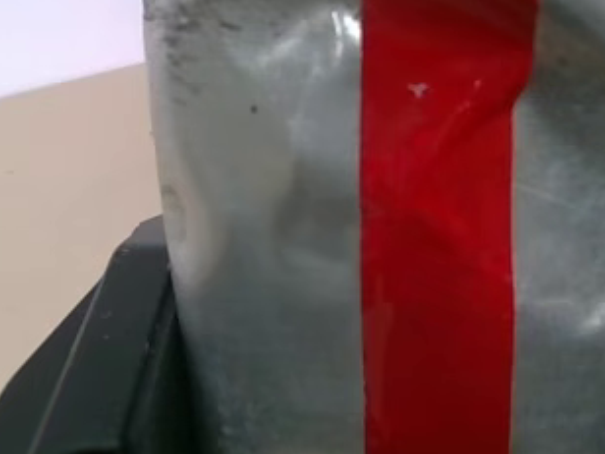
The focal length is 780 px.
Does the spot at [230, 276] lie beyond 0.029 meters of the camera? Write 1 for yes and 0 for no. 1
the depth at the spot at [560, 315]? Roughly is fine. ~0.06 meters
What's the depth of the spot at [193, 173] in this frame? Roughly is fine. ~0.06 meters
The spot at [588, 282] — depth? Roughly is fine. ~0.06 meters
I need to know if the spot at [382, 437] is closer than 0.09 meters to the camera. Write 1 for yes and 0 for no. 1
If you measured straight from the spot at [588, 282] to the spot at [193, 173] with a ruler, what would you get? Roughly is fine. ~0.03 meters
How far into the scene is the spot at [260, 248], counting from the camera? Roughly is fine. ~0.06 meters
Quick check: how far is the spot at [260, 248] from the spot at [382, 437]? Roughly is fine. ~0.02 meters
